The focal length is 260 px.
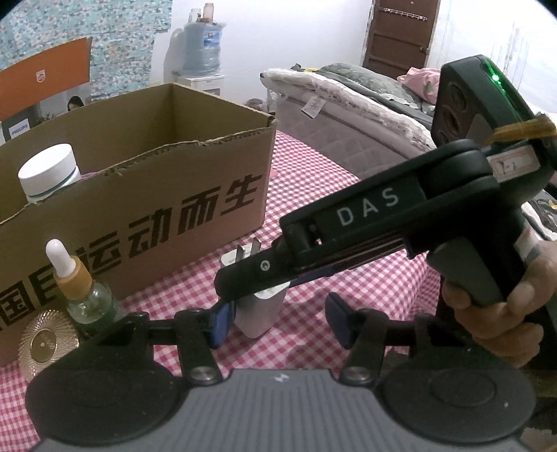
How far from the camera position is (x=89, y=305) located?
11.6 cm

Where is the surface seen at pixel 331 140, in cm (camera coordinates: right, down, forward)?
(13.8, -26.8, 68.9)

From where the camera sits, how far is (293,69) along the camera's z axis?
0.774m

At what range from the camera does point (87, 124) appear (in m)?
0.238

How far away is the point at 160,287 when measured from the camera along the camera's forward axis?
19.9 centimetres

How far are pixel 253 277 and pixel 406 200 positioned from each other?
7.0 centimetres

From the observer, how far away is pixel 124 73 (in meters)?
1.246

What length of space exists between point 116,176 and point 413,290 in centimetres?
26.6

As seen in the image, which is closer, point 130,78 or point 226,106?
point 226,106

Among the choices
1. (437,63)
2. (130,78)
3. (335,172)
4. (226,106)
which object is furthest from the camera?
(437,63)

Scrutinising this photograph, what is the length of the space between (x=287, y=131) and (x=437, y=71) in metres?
0.736

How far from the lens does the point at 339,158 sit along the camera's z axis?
698mm

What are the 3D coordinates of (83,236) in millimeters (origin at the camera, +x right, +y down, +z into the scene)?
(-123, 0, 126)

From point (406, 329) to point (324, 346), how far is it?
0.107m

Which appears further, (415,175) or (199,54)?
(199,54)

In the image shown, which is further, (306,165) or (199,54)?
(199,54)

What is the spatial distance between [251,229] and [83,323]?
178 millimetres

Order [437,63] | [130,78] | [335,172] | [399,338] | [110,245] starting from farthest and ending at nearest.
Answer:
[437,63] → [130,78] → [335,172] → [110,245] → [399,338]

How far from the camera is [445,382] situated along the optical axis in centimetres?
4.9

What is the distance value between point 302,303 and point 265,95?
7.691 feet

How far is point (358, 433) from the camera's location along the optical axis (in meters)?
0.040

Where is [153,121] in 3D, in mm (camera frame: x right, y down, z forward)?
(-180, -161, 306)

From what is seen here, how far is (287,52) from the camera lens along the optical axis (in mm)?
1932
